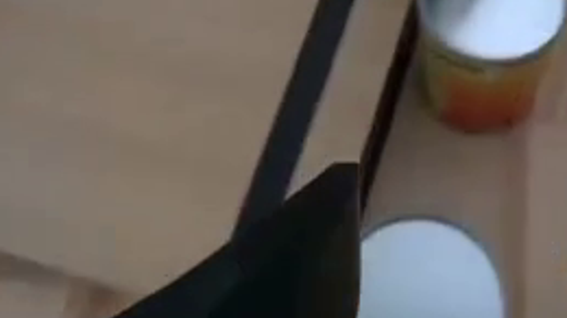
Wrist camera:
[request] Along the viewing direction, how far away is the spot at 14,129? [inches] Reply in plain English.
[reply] About 14.9 in from the camera.
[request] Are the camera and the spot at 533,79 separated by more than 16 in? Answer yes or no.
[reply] No
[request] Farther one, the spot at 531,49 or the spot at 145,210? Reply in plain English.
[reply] That would be the spot at 145,210.
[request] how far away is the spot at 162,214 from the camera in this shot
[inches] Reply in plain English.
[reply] About 13.9 in from the camera.
